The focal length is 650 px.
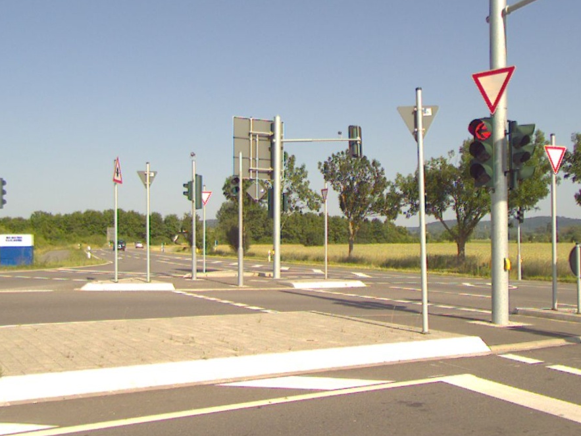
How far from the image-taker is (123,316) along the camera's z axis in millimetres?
9719

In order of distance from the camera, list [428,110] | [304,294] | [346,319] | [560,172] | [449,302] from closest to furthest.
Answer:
1. [428,110]
2. [346,319]
3. [449,302]
4. [304,294]
5. [560,172]

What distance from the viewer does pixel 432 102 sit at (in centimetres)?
908

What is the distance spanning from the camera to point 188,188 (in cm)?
2222

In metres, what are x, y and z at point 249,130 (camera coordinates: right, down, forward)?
(-1.62, -3.28, 25.13)

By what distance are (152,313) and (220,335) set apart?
267cm

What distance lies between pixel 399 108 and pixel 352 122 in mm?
18892

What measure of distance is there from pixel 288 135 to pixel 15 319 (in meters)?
17.8

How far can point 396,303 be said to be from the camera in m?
13.9

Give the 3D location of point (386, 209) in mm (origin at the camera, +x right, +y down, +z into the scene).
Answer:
(7578, -601, 52050)

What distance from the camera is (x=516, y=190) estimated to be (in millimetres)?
41582

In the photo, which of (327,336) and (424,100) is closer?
(327,336)

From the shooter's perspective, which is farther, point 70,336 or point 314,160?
point 314,160

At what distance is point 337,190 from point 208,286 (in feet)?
145

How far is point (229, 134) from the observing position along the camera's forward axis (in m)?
24.8

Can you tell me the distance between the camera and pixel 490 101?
11.3m

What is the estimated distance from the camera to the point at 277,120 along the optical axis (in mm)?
25589

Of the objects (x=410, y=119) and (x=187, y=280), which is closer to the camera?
(x=410, y=119)

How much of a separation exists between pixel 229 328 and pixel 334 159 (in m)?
50.3

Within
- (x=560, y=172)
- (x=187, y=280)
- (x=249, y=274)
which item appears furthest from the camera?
(x=560, y=172)

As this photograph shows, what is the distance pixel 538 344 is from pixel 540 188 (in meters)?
36.0

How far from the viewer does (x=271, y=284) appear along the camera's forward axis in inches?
739

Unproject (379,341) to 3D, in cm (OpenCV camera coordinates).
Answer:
(107, 142, 781)
